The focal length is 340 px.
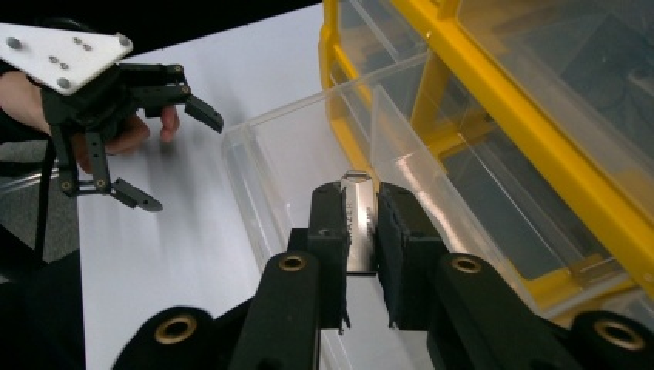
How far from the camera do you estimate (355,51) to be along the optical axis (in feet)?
0.837

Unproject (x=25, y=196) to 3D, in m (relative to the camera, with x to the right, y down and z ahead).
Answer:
(-1.047, 0.041, 1.158)

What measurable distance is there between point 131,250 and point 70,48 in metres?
0.191

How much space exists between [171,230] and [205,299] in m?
0.084

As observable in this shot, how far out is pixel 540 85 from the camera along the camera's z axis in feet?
0.377

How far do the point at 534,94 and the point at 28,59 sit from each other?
0.298 metres

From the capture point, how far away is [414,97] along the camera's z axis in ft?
0.617

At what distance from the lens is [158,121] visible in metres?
0.416

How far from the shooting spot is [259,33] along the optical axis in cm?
48.8

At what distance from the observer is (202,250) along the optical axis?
332 millimetres

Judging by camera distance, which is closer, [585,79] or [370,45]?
[585,79]

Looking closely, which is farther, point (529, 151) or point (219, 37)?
point (219, 37)

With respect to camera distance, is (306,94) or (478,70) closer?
(478,70)

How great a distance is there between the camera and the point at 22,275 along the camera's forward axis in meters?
0.504

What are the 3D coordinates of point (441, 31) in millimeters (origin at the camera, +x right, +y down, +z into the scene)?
(50, -67, 145)

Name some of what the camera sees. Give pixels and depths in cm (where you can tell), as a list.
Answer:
- yellow organiser case [586,185]: 10.5 cm
- clear drawer [309,145]
- thin clear plastic divider [395,145]

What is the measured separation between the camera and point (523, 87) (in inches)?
4.79

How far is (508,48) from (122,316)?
35.6 cm
